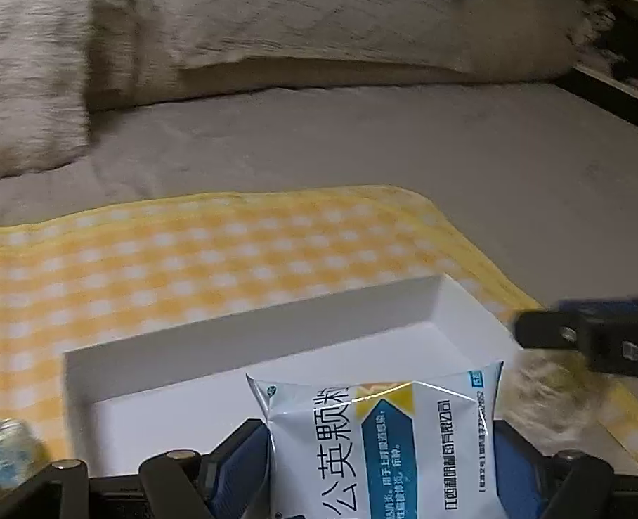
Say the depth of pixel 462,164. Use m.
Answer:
0.786 m
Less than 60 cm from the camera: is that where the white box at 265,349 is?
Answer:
yep
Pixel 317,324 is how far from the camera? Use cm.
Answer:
40.6 cm
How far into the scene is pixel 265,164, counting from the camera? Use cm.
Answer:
69.3 cm
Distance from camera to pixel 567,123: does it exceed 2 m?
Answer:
nope
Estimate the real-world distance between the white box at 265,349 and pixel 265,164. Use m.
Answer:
0.360 m
